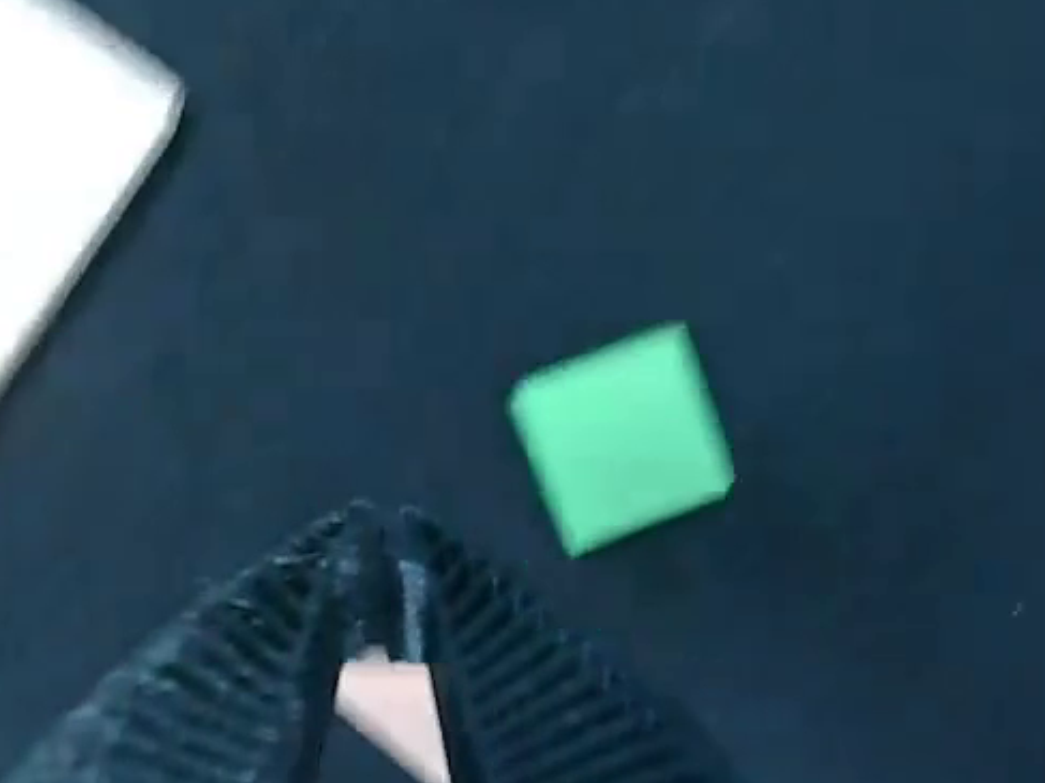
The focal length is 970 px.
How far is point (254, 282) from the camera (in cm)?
18.9
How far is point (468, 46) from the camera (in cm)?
18.9
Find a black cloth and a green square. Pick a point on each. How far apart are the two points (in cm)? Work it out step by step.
Black cloth: at (490, 142), depth ≈ 19.2 cm
Green square: at (619, 427), depth ≈ 19.8 cm
Gap across the image ≈ 6.2 cm
Depth gap = 19.8 − 19.2 = 0.6 cm
Straight-line distance = √(gap across the image² + depth gap²) = √(6.2² + 0.6²) = 6.2 cm
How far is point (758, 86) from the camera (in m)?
0.20
